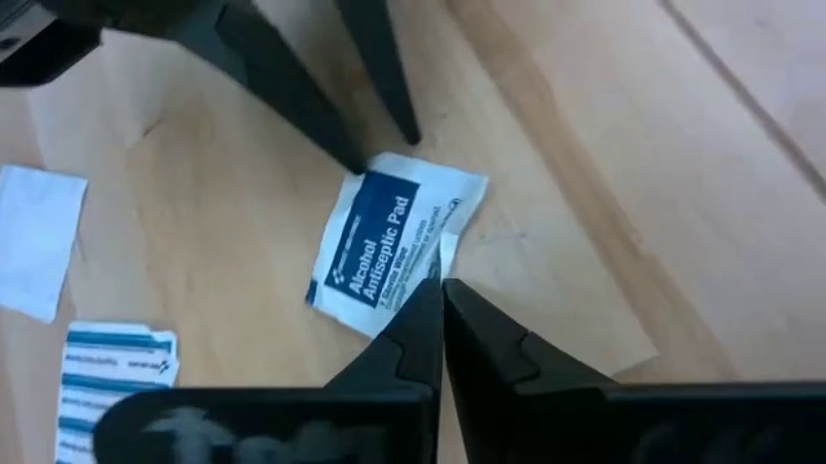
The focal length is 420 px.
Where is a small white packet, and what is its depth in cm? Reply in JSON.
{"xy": [405, 205], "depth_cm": 12.0}
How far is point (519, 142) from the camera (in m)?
0.11
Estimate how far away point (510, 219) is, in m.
0.11
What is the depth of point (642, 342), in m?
0.10
